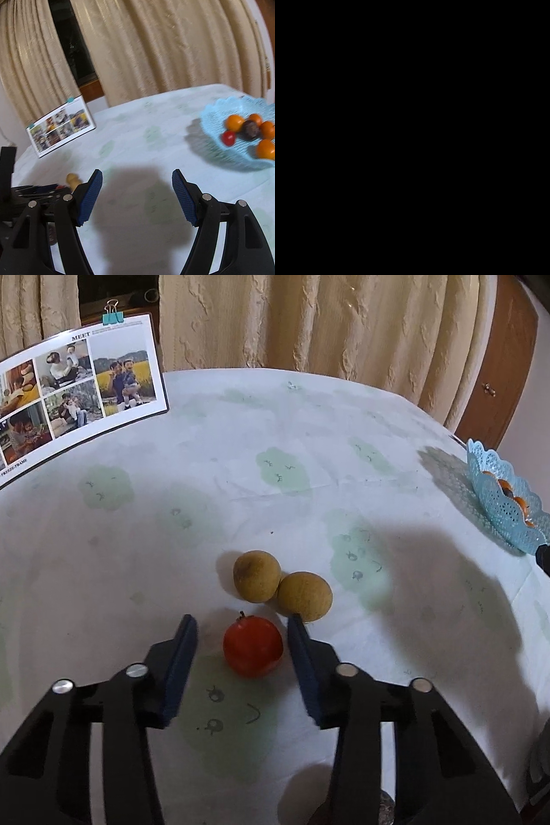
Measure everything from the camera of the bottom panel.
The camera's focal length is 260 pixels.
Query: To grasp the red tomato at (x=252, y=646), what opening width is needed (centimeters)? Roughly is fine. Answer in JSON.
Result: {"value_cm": 3}
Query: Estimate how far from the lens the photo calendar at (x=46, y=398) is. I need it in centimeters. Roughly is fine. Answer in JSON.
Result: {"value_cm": 18}
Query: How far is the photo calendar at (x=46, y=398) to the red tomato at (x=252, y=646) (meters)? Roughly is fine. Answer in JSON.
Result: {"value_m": 0.31}
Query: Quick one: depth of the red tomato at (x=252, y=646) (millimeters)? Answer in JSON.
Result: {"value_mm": 104}
